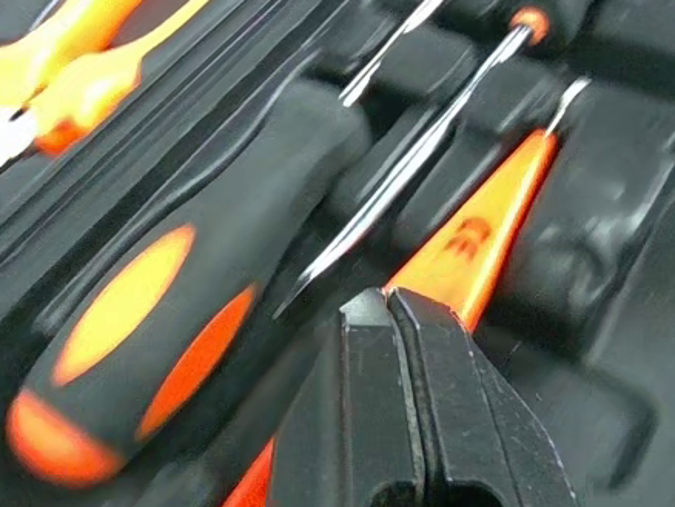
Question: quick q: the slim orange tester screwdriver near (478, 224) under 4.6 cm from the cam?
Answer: No.

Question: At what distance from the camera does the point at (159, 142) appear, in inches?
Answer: The camera sees the point at (159, 142) at a depth of 4.8 in.

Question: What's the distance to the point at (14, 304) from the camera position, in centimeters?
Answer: The estimated depth of the point at (14, 304) from the camera is 10.5 cm.

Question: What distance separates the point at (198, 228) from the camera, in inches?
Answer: In camera coordinates, the point at (198, 228) has a depth of 4.3 in.

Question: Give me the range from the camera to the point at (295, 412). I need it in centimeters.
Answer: From the lens, the point at (295, 412) is about 6.6 cm away.

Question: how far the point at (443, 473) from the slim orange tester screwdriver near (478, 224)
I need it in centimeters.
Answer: The point at (443, 473) and the slim orange tester screwdriver near (478, 224) sit about 6.1 cm from each other.

